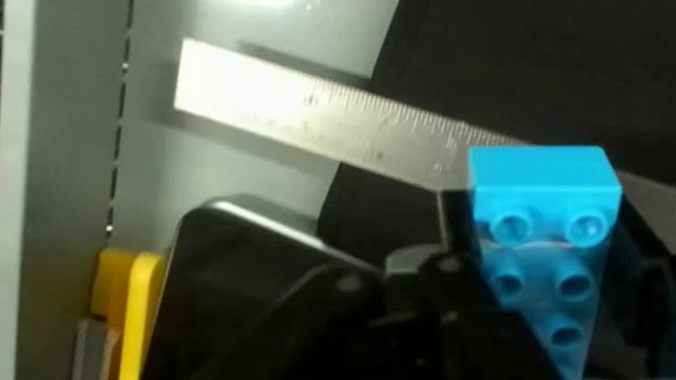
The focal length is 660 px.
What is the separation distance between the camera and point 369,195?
0.270 m

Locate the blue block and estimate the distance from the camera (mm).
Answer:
[546,168], 151 mm

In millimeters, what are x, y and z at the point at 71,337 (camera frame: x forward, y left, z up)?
(303, 115, -64)

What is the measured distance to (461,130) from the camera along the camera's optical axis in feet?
0.751

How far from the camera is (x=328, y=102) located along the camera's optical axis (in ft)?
0.777

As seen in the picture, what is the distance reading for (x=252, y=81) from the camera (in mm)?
241

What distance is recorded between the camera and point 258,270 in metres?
0.284

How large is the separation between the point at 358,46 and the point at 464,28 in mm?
43

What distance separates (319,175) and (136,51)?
90 millimetres

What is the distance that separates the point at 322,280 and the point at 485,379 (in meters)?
0.042

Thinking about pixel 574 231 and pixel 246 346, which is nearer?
pixel 246 346

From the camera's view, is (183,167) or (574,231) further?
(183,167)

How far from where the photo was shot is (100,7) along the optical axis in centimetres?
26.0

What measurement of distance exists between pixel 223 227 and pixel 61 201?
0.061m

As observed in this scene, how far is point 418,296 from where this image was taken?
0.122 metres

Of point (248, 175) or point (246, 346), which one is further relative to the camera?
point (248, 175)

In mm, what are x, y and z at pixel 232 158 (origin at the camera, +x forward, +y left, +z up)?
(290, 44, 13)

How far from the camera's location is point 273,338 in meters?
0.104
